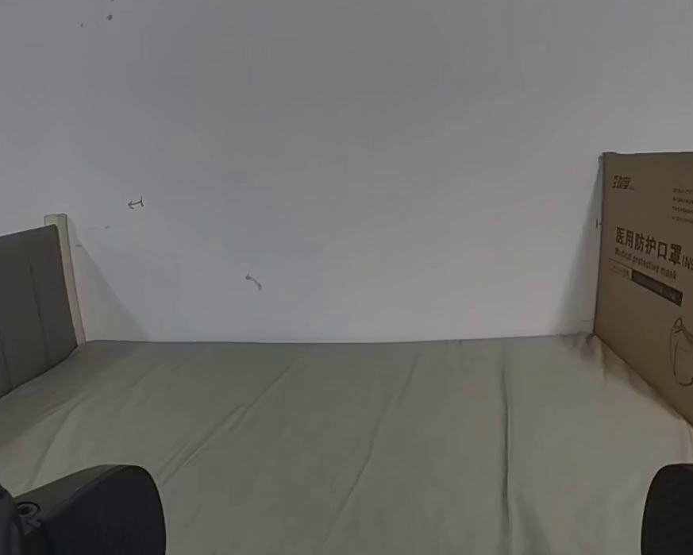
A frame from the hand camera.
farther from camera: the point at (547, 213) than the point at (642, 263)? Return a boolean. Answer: True
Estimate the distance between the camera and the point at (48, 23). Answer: 1047 millimeters.
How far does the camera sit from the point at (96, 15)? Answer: 1035 millimeters.
